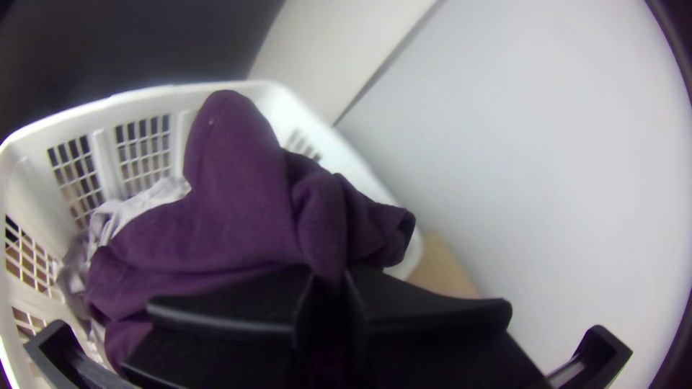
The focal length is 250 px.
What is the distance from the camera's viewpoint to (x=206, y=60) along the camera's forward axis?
2.808ft

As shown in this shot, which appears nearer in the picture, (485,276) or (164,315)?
(164,315)

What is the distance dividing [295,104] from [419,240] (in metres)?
0.322

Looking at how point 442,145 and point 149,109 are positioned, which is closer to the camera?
point 149,109

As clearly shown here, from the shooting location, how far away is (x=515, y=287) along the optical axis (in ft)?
1.728

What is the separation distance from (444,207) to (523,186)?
0.237m

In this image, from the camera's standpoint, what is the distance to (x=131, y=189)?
1.134 ft

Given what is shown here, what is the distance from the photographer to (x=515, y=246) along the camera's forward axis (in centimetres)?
51.7

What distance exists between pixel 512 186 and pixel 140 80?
1309 mm

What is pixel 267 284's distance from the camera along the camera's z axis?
2.59 inches

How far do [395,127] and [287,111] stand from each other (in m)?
0.361

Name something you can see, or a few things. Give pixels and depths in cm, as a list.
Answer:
- white basket (162, 96): 28.9 cm

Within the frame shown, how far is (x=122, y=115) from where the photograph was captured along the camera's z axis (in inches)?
9.93

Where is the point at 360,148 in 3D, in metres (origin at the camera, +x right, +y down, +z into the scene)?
(0.104, -0.162, 0.781)

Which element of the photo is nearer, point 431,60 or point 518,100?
point 518,100

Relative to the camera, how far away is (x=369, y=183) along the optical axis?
1.299ft

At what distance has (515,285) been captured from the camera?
527 millimetres

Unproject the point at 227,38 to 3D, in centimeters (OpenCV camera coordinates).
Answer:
(-42.0, -66.9, 81.4)
